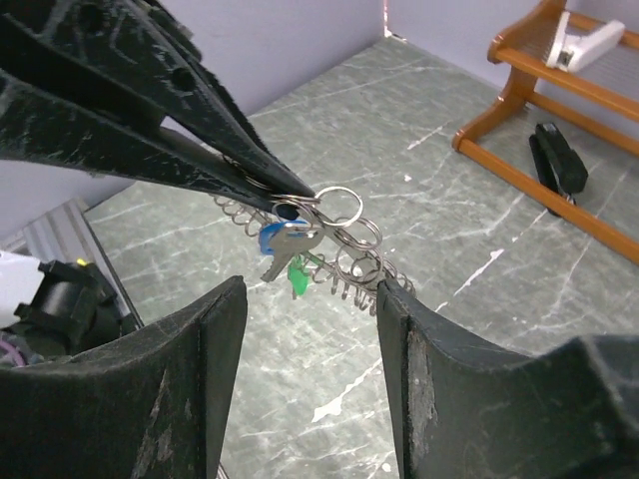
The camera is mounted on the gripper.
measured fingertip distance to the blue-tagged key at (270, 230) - 3.7 cm.
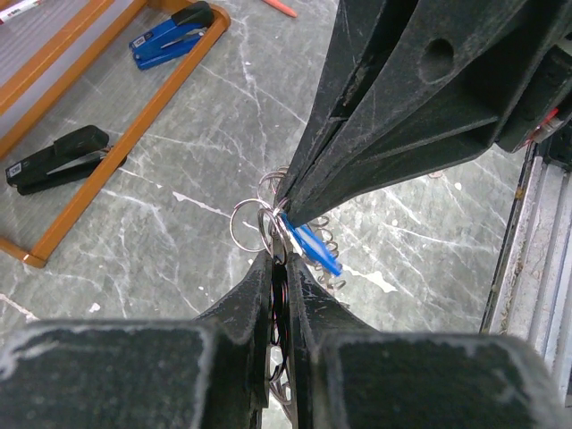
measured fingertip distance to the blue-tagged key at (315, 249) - 1.4 cm.
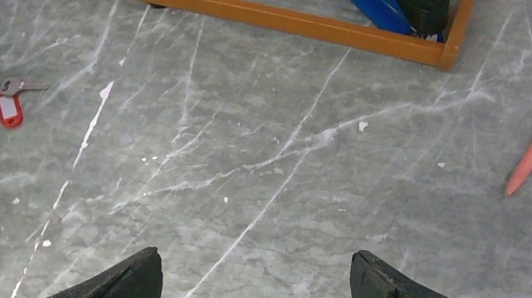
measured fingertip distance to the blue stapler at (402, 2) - 29.5 cm.
